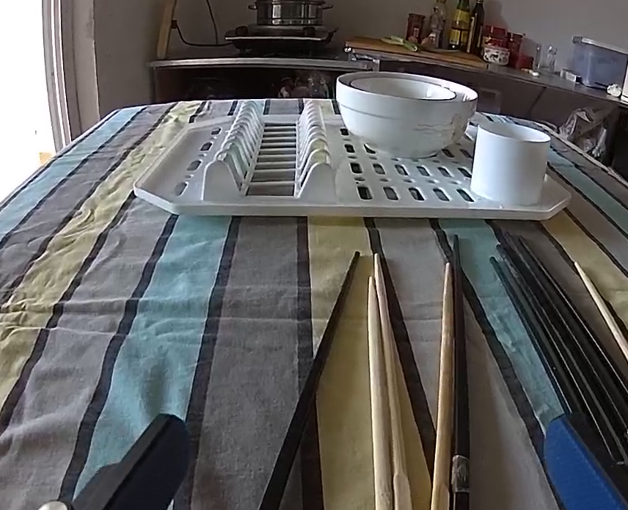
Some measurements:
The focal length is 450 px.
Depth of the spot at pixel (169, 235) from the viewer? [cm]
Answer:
Depth: 32.5 cm.
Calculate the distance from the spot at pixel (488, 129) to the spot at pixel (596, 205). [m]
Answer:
Estimated: 0.162 m.
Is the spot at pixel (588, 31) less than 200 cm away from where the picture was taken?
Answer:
yes
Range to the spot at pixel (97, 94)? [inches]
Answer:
Estimated at 44.9 in.
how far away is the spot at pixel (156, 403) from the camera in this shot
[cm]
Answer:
Its depth is about 19.1 cm.
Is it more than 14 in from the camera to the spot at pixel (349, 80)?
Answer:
yes
